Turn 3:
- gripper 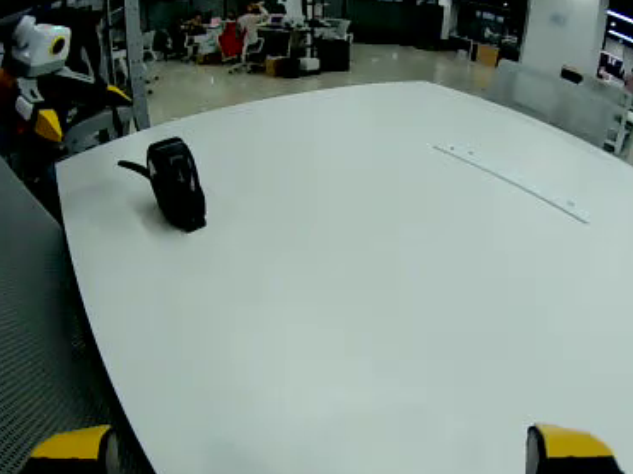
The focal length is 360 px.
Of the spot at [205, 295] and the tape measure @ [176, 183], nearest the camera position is the spot at [205, 295].
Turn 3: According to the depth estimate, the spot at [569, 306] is 294 mm from the camera.
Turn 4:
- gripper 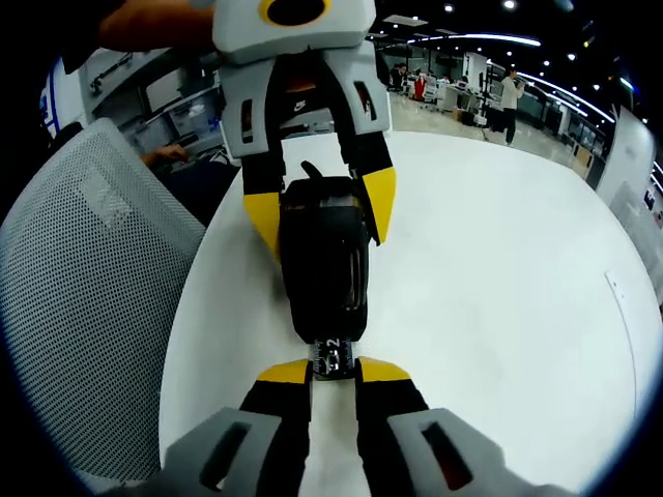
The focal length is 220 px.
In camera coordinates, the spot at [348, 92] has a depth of 97 mm.
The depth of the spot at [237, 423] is 48 mm.
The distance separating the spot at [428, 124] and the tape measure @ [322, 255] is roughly 3931 mm.
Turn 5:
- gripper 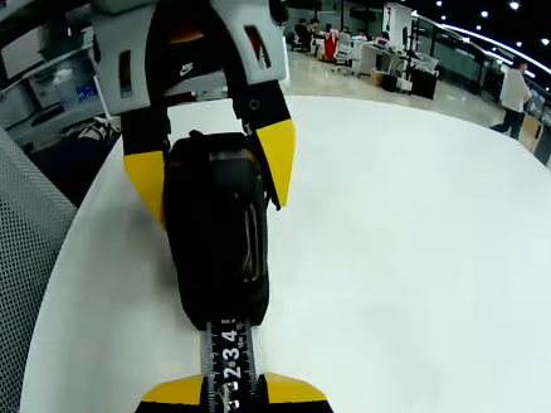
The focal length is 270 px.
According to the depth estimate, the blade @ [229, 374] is 103 mm from the camera.
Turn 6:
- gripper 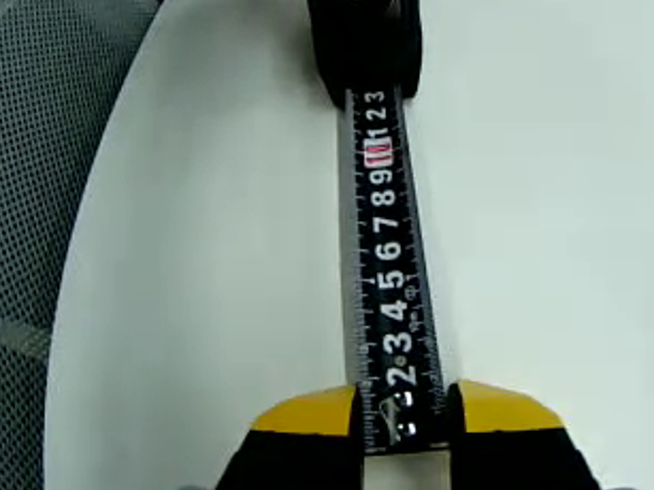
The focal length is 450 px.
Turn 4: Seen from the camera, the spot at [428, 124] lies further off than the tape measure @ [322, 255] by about 2853 mm.
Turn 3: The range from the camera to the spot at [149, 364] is 237 mm.
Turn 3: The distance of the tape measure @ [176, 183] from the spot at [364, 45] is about 6711 mm.
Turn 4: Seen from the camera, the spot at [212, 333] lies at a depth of 145 mm.
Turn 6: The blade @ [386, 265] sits 142 mm from the camera.
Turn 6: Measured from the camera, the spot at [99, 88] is 242 mm away.
